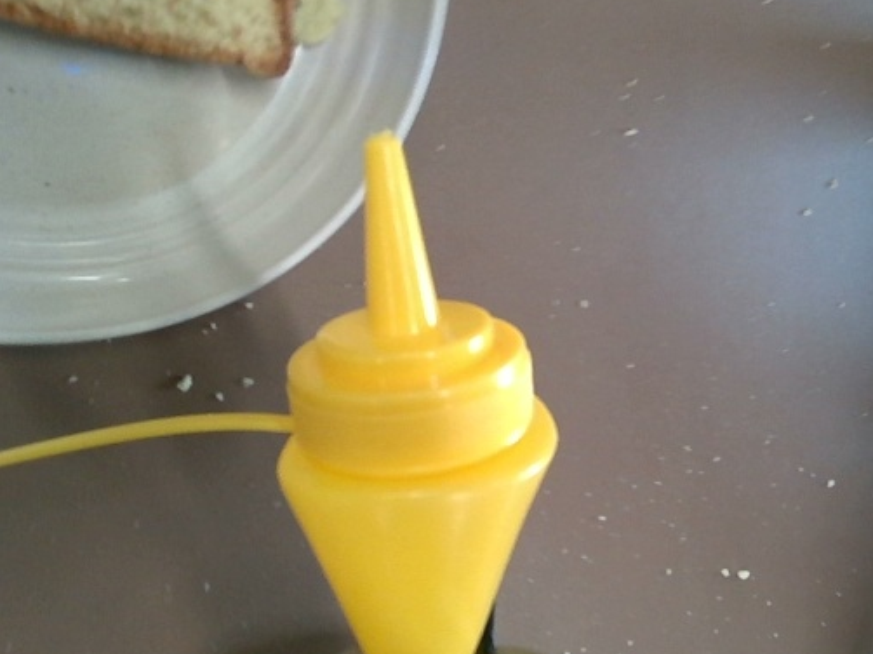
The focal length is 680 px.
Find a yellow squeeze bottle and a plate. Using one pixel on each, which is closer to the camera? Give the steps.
Yellow squeeze bottle: pixel (418, 453), depth ~ 10.5 cm
Plate: pixel (127, 192), depth ~ 18.5 cm
Depths: 10.5 < 18.5
Answer: yellow squeeze bottle
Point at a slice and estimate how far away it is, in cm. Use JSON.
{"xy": [216, 9], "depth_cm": 16.3}
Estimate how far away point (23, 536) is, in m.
0.21
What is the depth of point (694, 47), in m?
0.26
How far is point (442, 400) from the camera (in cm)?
10.5
